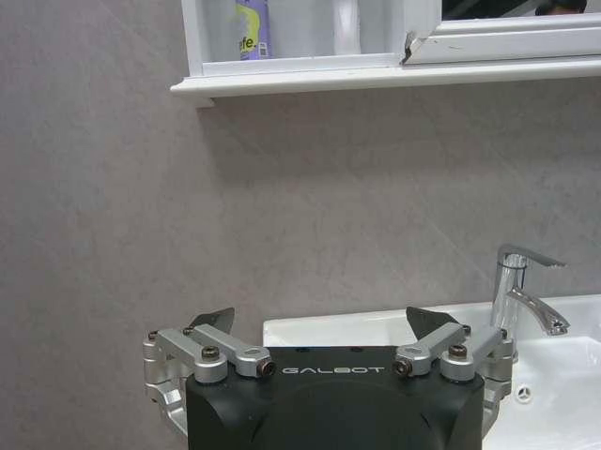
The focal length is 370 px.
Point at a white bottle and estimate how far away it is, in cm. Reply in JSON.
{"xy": [346, 20], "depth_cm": 49.5}
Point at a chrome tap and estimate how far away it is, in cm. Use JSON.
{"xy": [518, 281], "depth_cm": 56.1}
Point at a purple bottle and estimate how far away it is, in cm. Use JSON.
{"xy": [251, 27], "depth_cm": 49.1}
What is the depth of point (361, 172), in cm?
60.8
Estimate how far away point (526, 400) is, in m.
0.559
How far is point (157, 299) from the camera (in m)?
0.640
